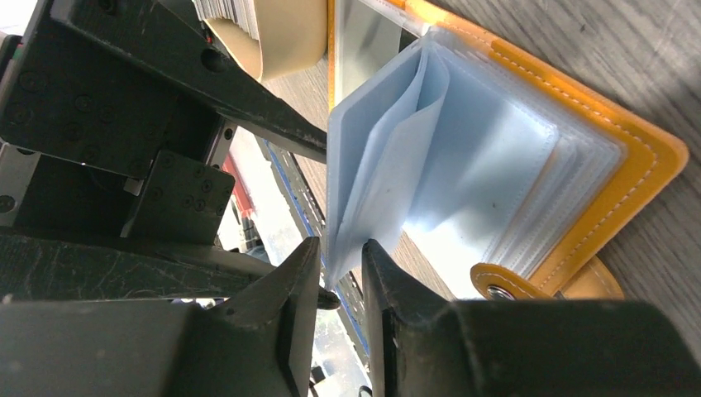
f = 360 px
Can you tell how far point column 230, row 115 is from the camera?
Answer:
5.4 inches
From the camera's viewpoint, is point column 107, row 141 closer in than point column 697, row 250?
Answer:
no
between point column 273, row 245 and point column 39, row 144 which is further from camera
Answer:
point column 273, row 245
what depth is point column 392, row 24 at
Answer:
5.4 inches
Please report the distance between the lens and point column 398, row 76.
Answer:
4.3 inches
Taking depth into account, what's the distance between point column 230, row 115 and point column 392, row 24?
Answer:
2.8 inches
